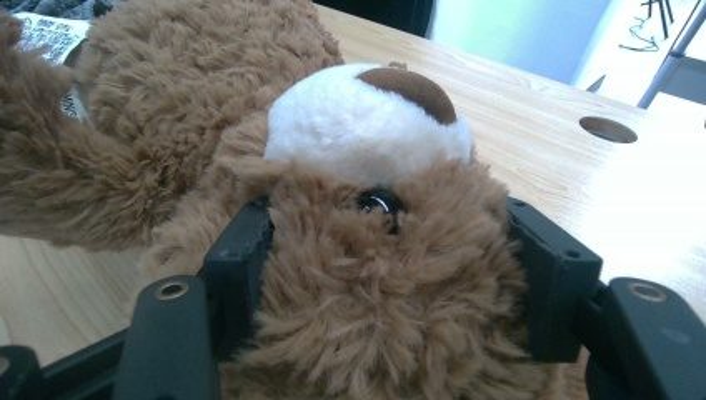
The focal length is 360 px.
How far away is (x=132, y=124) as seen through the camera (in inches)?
4.64

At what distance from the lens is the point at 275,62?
5.63 inches

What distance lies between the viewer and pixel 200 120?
0.396 ft

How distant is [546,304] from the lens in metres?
0.072

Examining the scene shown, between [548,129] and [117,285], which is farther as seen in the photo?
[548,129]

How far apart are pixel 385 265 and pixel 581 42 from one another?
1808 mm

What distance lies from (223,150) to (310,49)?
0.262 feet

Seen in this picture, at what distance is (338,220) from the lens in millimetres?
77

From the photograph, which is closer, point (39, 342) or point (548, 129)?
point (39, 342)

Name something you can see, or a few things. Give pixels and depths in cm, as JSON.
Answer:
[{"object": "white muzzle", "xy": [365, 115], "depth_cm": 8.6}]

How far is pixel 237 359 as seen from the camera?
0.230 ft

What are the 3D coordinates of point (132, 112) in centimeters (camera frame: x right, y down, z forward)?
(-7.3, -2.9, 11.9)

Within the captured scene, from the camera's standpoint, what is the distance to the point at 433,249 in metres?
0.076

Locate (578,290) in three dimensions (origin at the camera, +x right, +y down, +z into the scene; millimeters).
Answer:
(44, 18, 71)

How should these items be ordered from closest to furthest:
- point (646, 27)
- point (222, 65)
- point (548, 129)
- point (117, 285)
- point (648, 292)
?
point (648, 292), point (222, 65), point (117, 285), point (548, 129), point (646, 27)

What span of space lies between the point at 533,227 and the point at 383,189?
3.5cm

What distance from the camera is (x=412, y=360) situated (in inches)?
2.66

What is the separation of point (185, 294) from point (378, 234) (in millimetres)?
38
